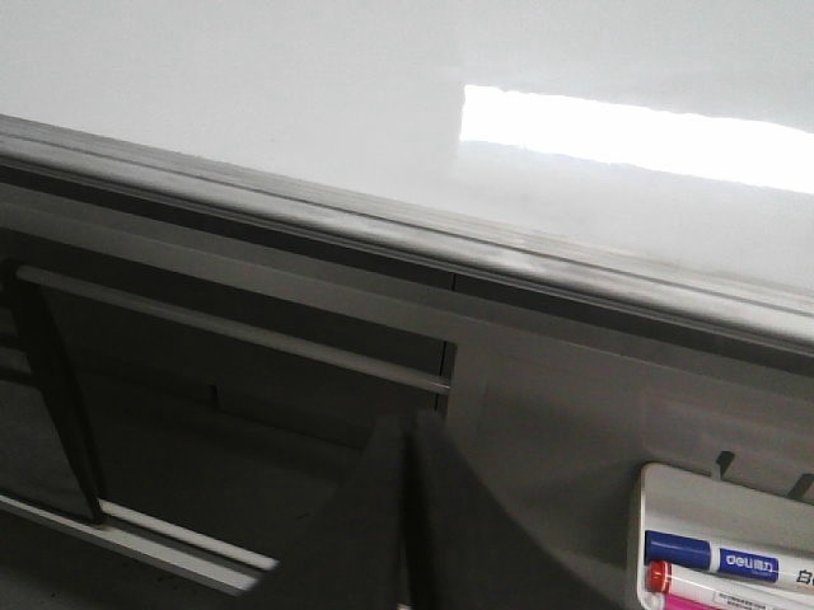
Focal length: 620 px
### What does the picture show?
A tilted view of a glossy white board with a metal edge, above a dark framed area and a small white holder containing markers.

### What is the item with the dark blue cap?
A Deli marker pen

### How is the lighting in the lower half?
Dim and shadowy

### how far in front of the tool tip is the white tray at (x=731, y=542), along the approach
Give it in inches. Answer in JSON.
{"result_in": 6.4}

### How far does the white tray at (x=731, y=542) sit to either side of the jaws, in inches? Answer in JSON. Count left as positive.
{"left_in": -6.7}

